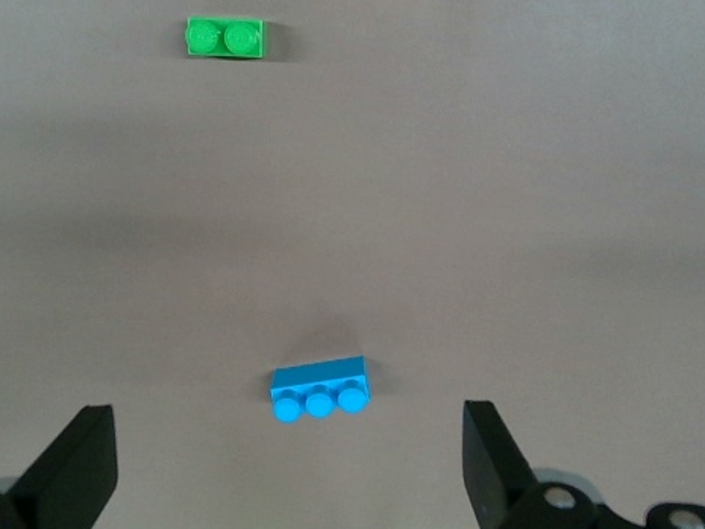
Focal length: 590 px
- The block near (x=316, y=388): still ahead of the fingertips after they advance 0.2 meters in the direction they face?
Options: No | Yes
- Yes
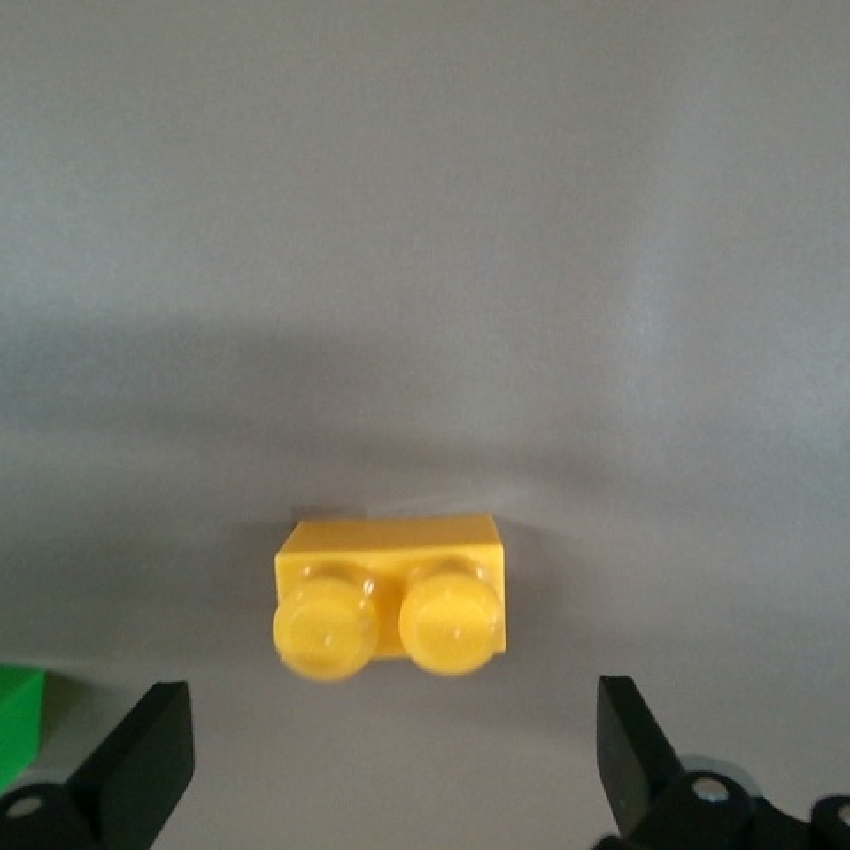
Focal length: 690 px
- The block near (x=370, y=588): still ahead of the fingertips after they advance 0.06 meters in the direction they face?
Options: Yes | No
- No
